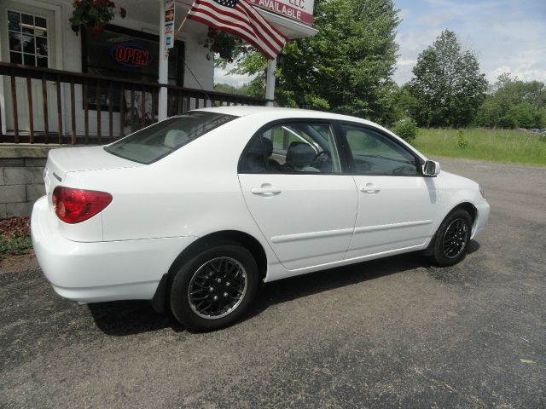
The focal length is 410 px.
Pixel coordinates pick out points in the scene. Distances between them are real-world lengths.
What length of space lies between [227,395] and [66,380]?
958 mm

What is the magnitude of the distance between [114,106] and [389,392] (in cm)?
764

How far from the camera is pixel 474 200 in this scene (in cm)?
464

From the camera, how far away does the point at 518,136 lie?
91.0ft

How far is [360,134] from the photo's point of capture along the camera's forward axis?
3.91m

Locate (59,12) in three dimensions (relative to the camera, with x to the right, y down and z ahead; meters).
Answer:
(-3.74, -3.37, 7.09)

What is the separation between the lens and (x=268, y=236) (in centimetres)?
309

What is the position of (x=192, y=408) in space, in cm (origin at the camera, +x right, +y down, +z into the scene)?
(-44, 113, 224)

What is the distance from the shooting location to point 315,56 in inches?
821

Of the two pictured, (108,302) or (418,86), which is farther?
(418,86)

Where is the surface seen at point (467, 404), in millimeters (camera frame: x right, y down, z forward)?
(1154, 1189, 2410)

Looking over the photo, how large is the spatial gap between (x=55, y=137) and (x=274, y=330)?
4.61 metres

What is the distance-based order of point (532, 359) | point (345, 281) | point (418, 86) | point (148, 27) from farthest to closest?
1. point (418, 86)
2. point (148, 27)
3. point (345, 281)
4. point (532, 359)

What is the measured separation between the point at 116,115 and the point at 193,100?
158 cm

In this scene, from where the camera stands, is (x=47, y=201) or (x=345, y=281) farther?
(x=345, y=281)

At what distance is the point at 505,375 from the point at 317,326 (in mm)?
1307

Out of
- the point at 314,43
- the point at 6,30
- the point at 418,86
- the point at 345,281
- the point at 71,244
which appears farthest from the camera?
the point at 418,86

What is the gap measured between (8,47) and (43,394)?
667cm

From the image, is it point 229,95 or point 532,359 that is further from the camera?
point 229,95

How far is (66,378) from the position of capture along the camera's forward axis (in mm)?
2414

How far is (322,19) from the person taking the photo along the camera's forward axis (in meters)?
21.3

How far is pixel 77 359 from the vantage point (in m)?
2.61

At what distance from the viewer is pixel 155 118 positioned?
757cm
